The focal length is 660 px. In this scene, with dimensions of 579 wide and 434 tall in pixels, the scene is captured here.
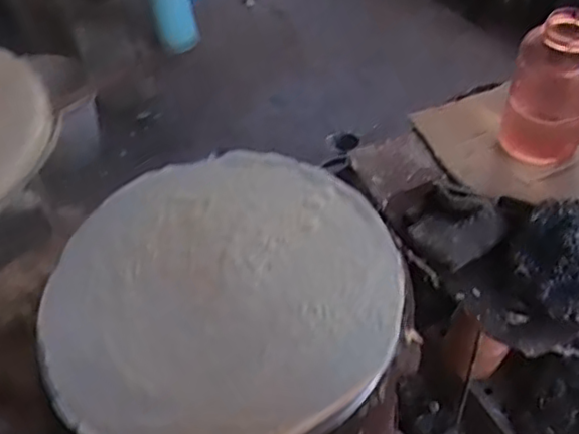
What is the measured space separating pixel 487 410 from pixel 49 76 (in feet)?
5.47

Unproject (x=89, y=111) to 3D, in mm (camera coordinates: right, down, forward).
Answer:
(-656, -345, 2187)

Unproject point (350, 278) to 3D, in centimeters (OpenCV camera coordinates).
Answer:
(6.4, 6.4, 68.2)

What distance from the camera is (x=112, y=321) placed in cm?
67.3

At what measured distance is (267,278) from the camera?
0.69 meters

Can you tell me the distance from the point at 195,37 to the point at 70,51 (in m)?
0.64

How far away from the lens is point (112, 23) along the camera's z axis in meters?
2.15

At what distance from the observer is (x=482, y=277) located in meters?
0.81

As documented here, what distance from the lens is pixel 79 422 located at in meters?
0.61

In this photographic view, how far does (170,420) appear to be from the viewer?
0.60 metres

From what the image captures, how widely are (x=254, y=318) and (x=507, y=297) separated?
32.6 cm

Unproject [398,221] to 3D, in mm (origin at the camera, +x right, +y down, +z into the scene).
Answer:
(146, 6, 882)

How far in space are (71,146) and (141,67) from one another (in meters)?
0.36

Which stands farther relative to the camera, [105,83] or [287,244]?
[105,83]

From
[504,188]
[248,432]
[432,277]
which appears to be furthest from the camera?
[504,188]

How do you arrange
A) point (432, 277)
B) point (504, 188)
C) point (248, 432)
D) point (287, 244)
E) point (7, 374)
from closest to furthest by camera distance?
point (248, 432) → point (287, 244) → point (432, 277) → point (504, 188) → point (7, 374)

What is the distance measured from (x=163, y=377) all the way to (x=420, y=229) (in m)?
0.38

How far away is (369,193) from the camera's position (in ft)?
3.00

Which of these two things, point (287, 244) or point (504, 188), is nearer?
point (287, 244)

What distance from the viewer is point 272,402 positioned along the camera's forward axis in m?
0.61

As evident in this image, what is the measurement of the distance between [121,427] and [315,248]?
265 mm

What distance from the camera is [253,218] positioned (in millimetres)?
745

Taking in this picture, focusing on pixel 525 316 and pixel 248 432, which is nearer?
pixel 248 432
